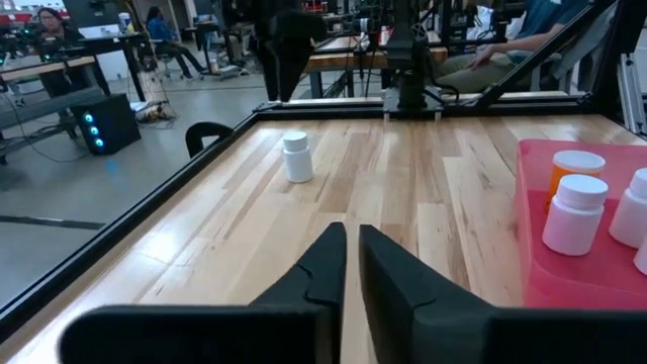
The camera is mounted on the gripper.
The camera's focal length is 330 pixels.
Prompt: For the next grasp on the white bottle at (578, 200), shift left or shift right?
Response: Right.

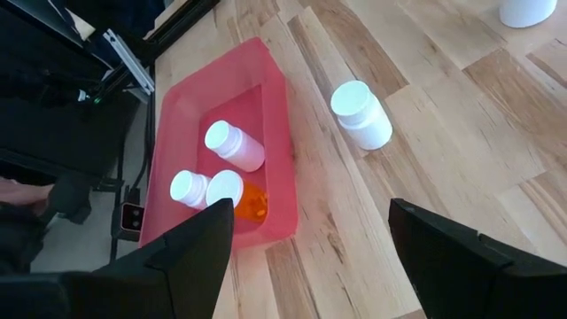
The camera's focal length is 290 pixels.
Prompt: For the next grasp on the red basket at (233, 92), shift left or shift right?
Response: Left.

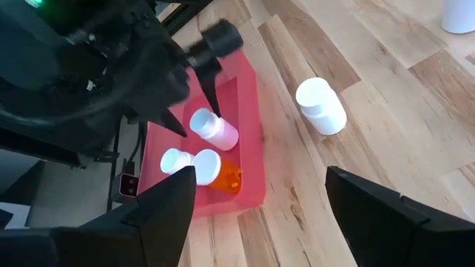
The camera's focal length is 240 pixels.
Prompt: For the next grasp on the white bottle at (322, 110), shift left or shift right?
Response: Right.

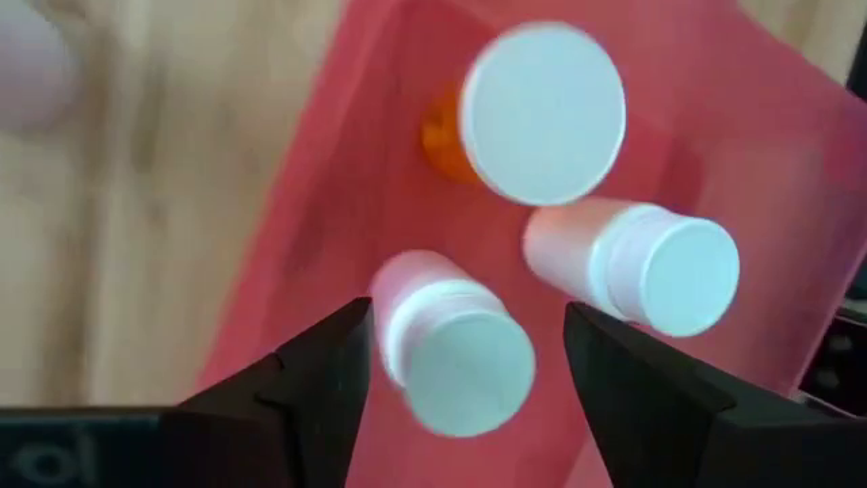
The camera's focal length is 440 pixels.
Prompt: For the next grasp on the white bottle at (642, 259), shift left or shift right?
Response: Right.

